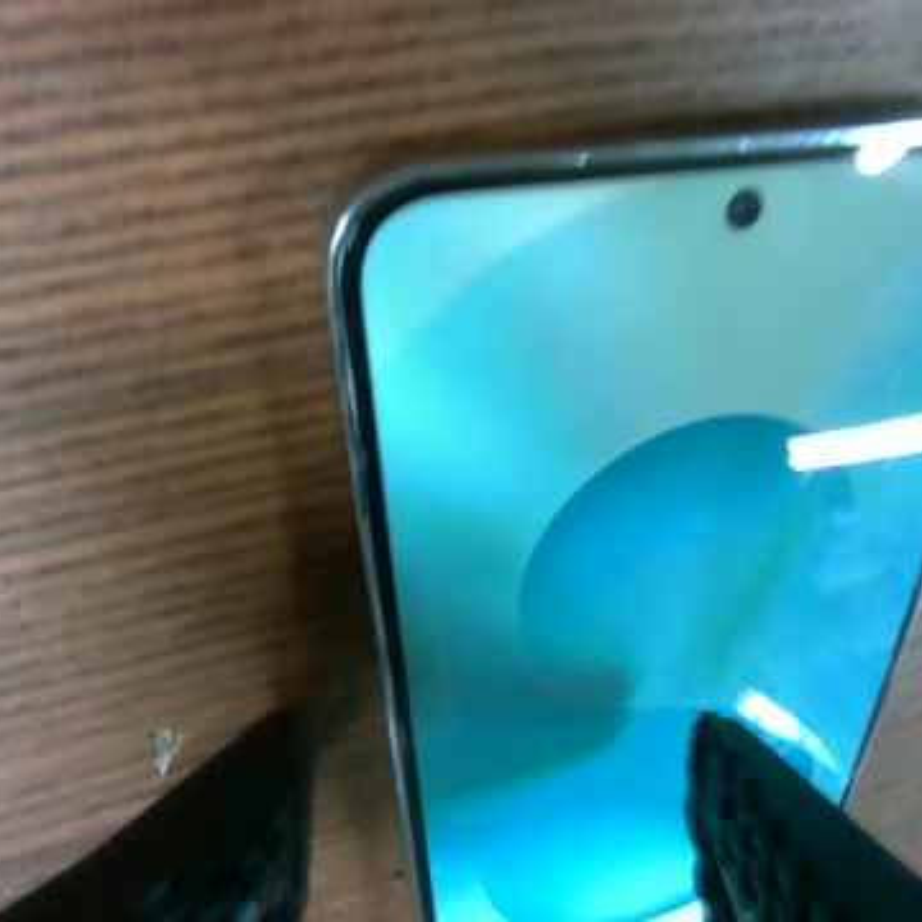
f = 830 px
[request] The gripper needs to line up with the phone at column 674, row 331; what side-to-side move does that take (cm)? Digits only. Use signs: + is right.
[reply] +1.7
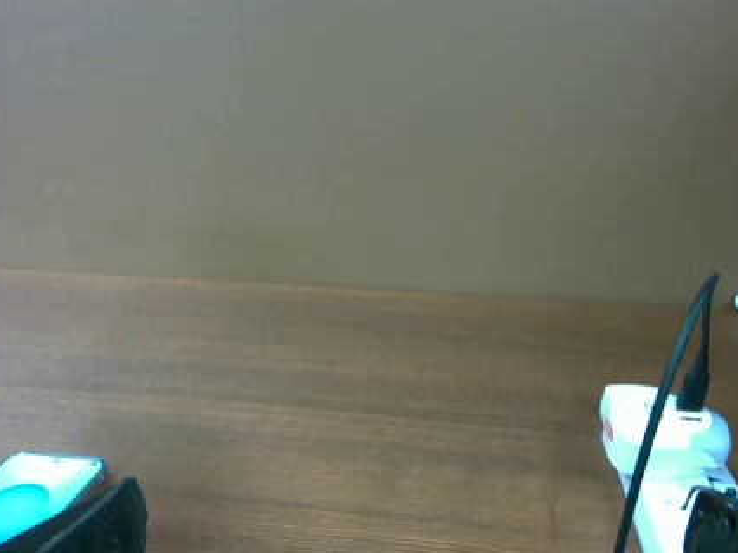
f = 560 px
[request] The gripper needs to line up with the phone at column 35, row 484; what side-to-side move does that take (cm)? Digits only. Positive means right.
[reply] -23.5
